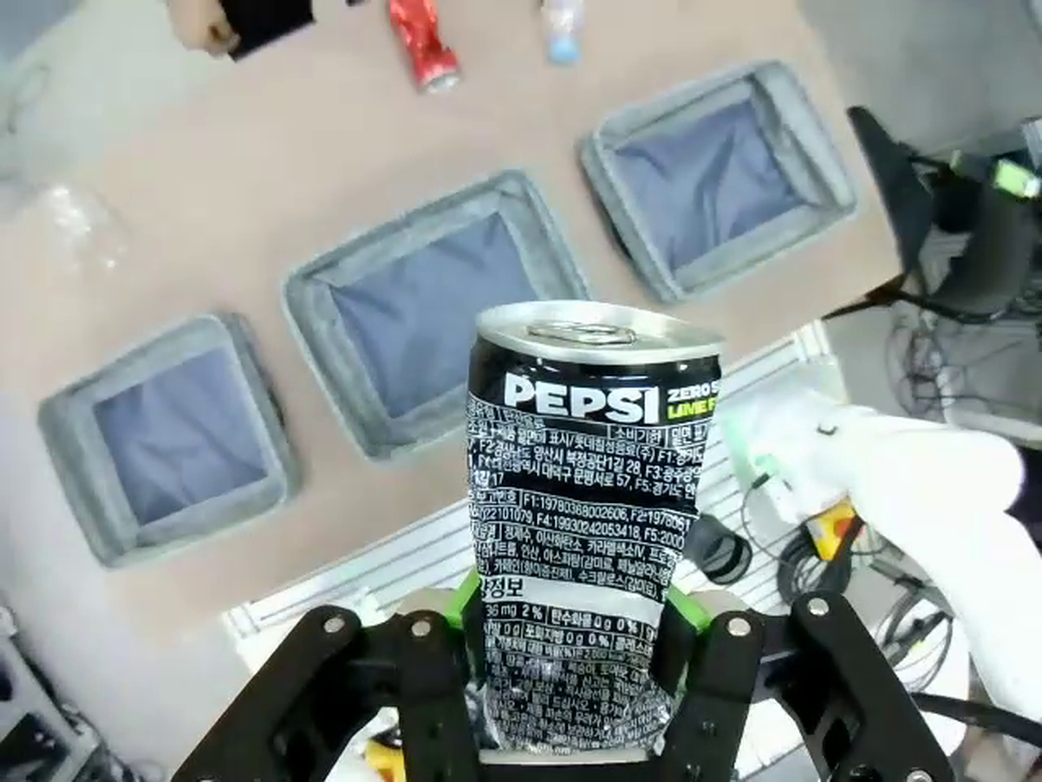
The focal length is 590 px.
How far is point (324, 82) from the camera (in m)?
0.59
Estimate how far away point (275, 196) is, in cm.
60.3
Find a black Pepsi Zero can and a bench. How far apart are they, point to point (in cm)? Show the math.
Black Pepsi Zero can: pixel (586, 489), depth ≈ 10.3 cm
Bench: pixel (246, 194), depth ≈ 59.8 cm
Gap across the image ≈ 41.5 cm
Depth gap = 59.8 - 10.3 = 49.5 cm
Total distance = √(gap across the image² + depth gap²) = √(41.5² + 49.5²) = 64.6 cm
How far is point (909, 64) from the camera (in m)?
1.61
